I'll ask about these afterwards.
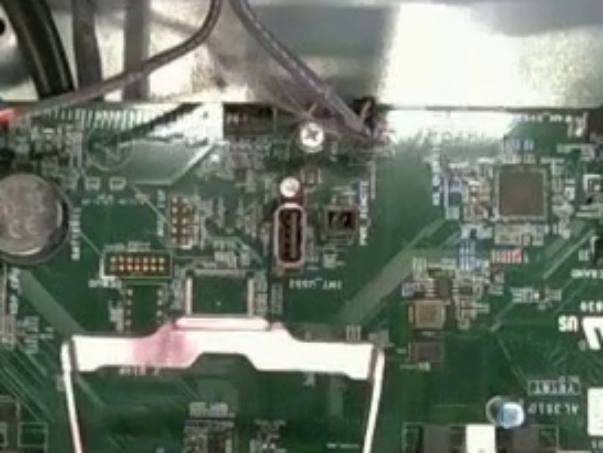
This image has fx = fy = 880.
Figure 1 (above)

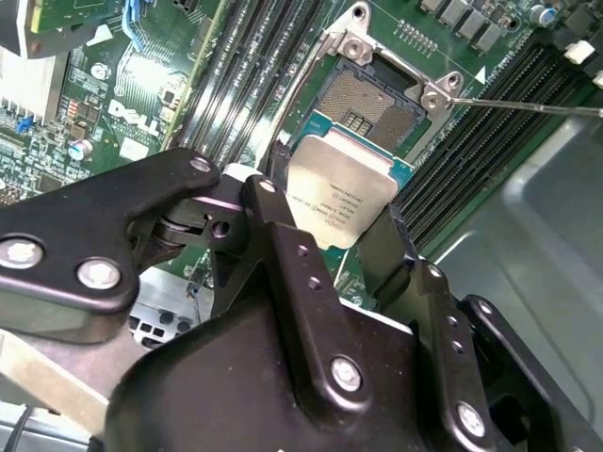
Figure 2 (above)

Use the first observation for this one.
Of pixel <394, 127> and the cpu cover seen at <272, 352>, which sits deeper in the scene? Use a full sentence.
Of the two, pixel <394, 127> and the cpu cover seen at <272, 352>, the farther is pixel <394, 127>.
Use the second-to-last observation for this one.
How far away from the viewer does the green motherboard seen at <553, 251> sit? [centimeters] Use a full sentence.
The depth of the green motherboard seen at <553, 251> is 22.2cm.
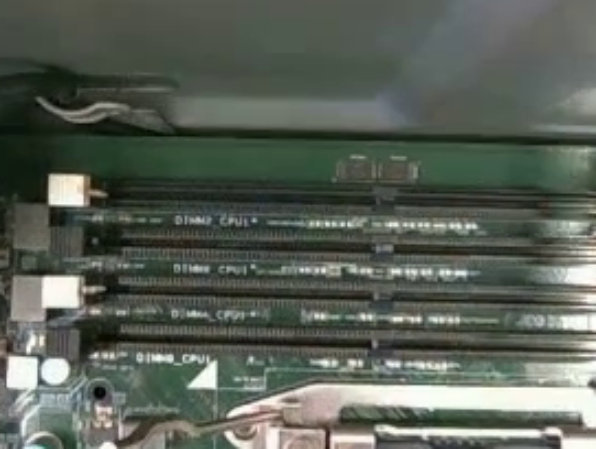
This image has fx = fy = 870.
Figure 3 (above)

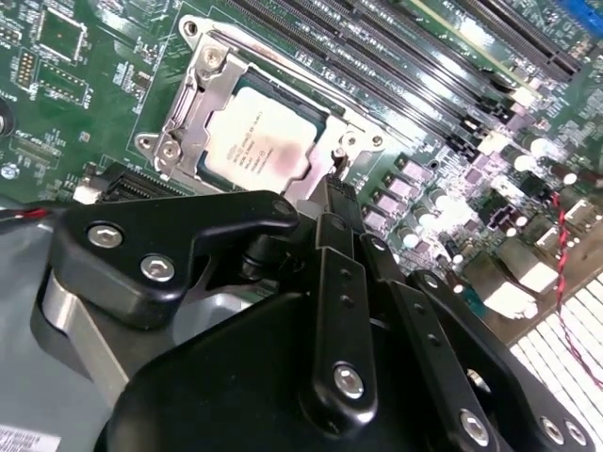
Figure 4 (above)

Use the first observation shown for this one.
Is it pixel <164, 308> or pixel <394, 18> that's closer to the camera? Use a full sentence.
Measured from the camera, the closer of pixel <164, 308> and pixel <394, 18> is pixel <164, 308>.
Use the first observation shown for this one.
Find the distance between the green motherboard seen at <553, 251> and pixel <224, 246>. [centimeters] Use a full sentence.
A straight line from the green motherboard seen at <553, 251> to pixel <224, 246> would be 8.1cm long.
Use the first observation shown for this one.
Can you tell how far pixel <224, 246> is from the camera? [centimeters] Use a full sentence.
The camera is separated from pixel <224, 246> by 21.6cm.
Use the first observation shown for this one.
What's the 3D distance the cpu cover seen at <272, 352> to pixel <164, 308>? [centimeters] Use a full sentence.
The cpu cover seen at <272, 352> and pixel <164, 308> are 5.5cm apart.
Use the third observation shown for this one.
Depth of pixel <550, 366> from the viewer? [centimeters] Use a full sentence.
Pixel <550, 366> lies at roughly 19.0cm from the camera.
